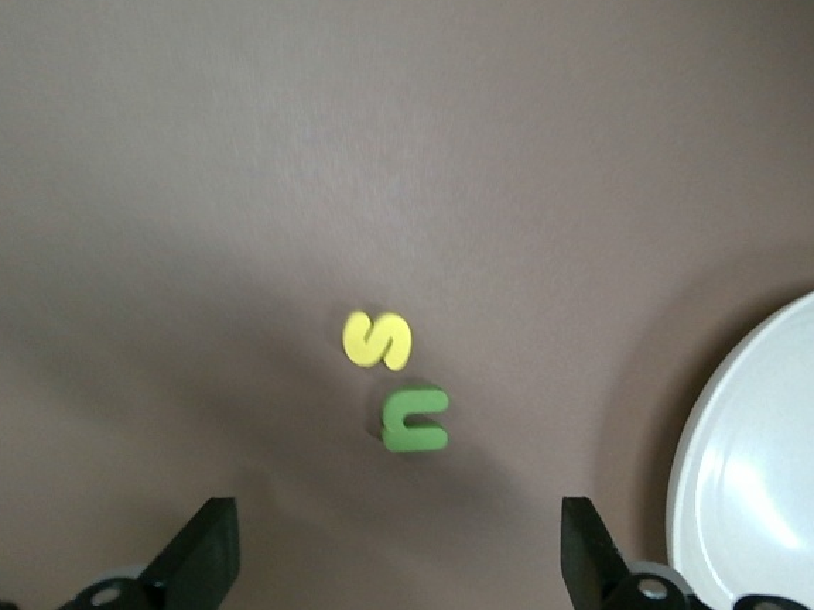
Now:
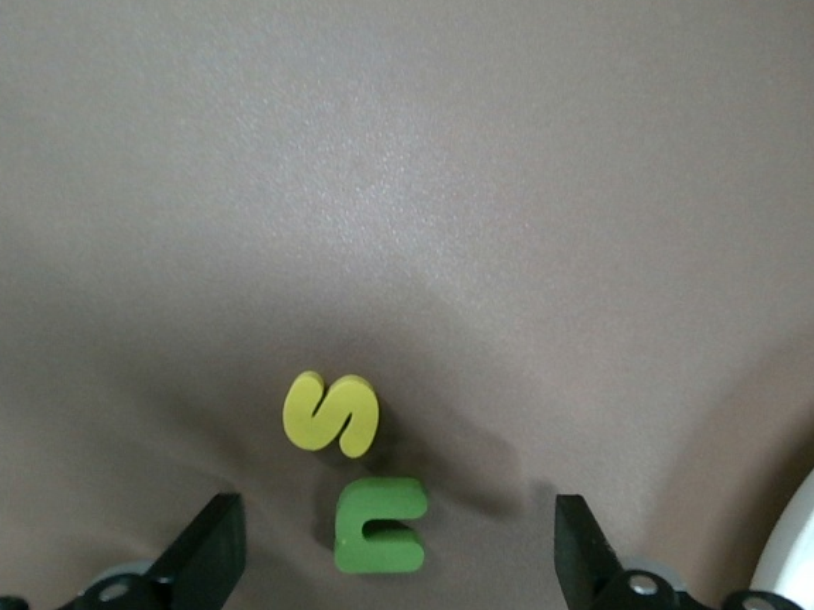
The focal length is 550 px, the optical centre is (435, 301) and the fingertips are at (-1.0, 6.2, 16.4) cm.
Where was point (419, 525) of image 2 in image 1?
[443, 416]
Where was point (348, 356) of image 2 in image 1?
[385, 299]
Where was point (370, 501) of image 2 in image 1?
[408, 401]
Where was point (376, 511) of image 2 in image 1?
[412, 407]
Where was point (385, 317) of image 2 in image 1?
[410, 269]
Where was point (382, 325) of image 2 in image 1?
[409, 275]
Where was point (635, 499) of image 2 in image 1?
[594, 395]
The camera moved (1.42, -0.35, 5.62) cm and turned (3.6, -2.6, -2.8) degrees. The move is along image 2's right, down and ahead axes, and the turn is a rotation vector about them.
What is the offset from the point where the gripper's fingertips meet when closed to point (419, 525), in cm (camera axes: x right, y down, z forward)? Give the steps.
In image 1: (443, 416)
Lens distortion: small
Corrected for the turn = (443, 416) rotated by (-3.6, 2.6, 2.8) degrees = (462, 454)
Disparity in y = 454 - 525 = -71 px
Pixels from centre = 454 - 301 = 153 px
Depth = (focal length * move down - pixels from centre * move ahead) / disparity = (550 * (-0.35) - 153 * 5.62) / (-71) = (-192.5 - 859.86) / (-71) = -1052.36 / (-71) = 14.8 cm
Right of the camera = (x - centre x) * depth / focal length = (419 - 435) * 14.8 / 550 = -0.4 cm
Down from the camera = (y - centre y) * depth / focal length = (525 - 301) * 14.8 / 550 = 6.0 cm
Offset = (right, down, depth) - fingertips = (-0.4, 6.0, 14.8) - (-1.0, 6.2, 16.4) = (0.6, -0.2, -1.6) cm
Is that point where the fingertips would close? yes
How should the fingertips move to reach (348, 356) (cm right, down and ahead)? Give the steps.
In image 1: (385, 299)
Lens distortion: small
Corrected for the turn = (385, 299) rotated by (-3.6, 2.6, 2.8) degrees = (409, 332)
Disparity in x = 409 - 348 = 61 px
Pixels from centre = 409 - 435 = -26 px
Depth = (focal length * move right - pixels from centre * move ahead) / disparity = (550 * 1.42 - (-26) * 5.62) / 61 = (781 - (-146.12)) / 61 = 927.12 / 61 = 15.2 cm
Right of the camera = (x - centre x) * depth / focal length = (348 - 435) * 15.2 / 550 = -2.4 cm
Down from the camera = (y - centre y) * depth / focal length = (356 - 301) * 15.2 / 550 = 1.5 cm
Offset = (right, down, depth) - fingertips = (-2.4, 1.5, 15.2) - (-1.0, 6.2, 16.4) = (-1.4, -4.7, -1.2) cm
Is that point where the fingertips would close? no
